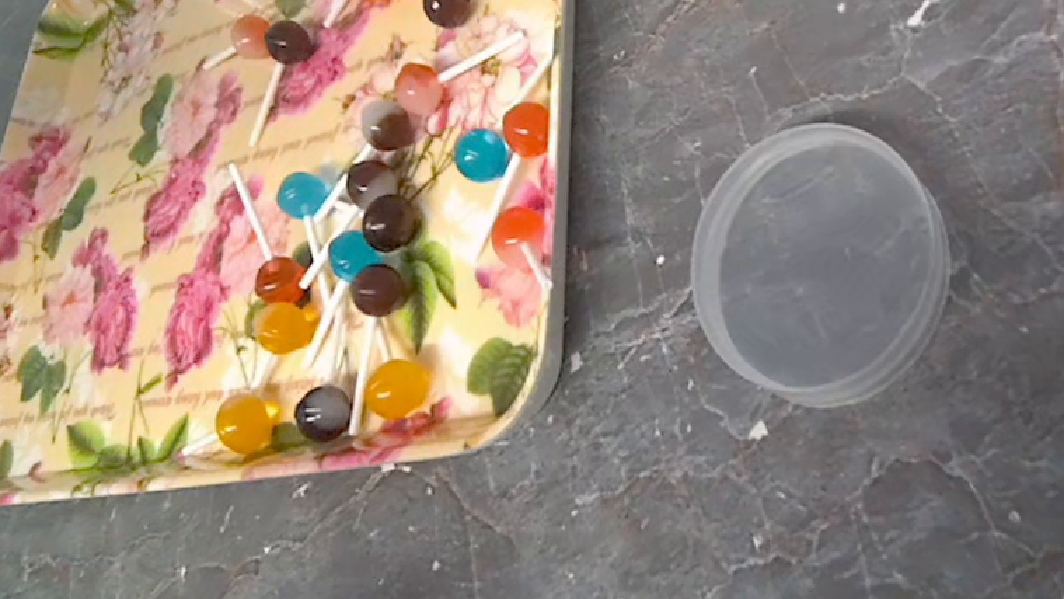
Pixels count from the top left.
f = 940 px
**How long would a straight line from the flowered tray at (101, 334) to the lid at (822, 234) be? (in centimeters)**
Straight-line distance, the flowered tray at (101, 334) to the lid at (822, 234): 27.6 cm.

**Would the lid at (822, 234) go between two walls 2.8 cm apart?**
no

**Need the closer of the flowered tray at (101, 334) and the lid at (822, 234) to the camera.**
Out of the flowered tray at (101, 334) and the lid at (822, 234), closest to the camera is the lid.

